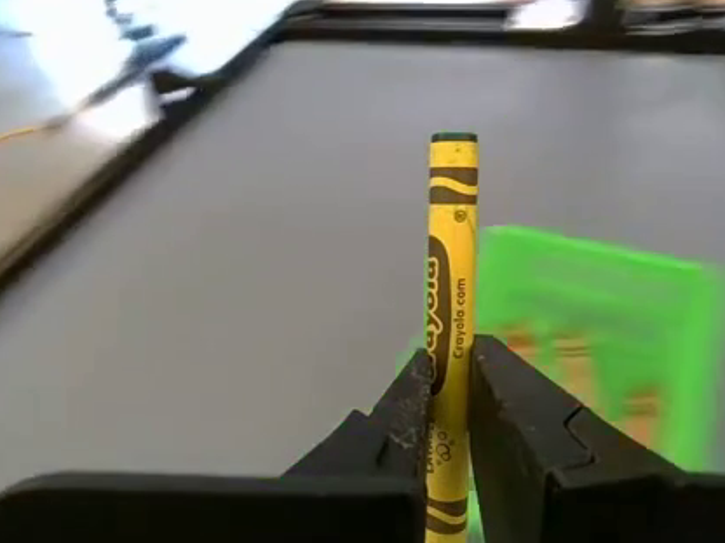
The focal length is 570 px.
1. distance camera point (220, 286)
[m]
Roughly 0.388 m.
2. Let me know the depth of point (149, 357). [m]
Roughly 0.353 m.
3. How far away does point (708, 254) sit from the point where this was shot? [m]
Roughly 0.335 m.
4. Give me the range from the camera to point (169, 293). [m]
Roughly 0.390 m.
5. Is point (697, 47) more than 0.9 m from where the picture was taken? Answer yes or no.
No.
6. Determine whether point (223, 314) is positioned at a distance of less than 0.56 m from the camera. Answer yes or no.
Yes.
